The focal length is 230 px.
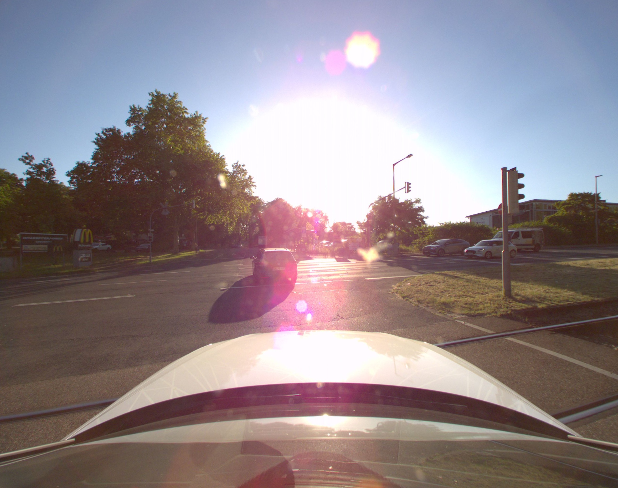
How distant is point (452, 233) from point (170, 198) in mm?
37094

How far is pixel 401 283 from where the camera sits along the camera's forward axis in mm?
8597

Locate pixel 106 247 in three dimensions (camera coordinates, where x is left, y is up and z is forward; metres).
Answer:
(37.37, -0.87, 41.73)

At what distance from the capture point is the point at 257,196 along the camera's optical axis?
119 feet

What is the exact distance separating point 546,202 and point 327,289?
242 ft

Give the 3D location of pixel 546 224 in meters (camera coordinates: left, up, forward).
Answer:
(-39.87, 3.10, 39.62)

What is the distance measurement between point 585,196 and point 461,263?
39911mm

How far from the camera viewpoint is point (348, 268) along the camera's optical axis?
48.6 ft

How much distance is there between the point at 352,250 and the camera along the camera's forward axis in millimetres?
26847

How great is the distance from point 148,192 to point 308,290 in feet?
93.4

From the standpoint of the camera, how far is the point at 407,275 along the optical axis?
11173mm

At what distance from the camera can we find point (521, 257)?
18.8 metres

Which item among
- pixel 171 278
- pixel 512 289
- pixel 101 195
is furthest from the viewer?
pixel 101 195

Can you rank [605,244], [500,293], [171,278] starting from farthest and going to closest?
[605,244] > [171,278] > [500,293]

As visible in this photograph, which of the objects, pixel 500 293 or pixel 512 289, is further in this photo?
pixel 512 289

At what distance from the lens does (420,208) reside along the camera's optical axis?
25.6m

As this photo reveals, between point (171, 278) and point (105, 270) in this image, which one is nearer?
point (171, 278)

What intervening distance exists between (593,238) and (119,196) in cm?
6589

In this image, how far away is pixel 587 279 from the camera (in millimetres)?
8041

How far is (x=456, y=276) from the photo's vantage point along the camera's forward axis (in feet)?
31.1

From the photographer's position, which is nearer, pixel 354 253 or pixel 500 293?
pixel 500 293

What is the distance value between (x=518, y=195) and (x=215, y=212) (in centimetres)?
3426

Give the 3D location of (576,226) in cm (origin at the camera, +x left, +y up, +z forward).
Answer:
(-4166, 244, 3657)
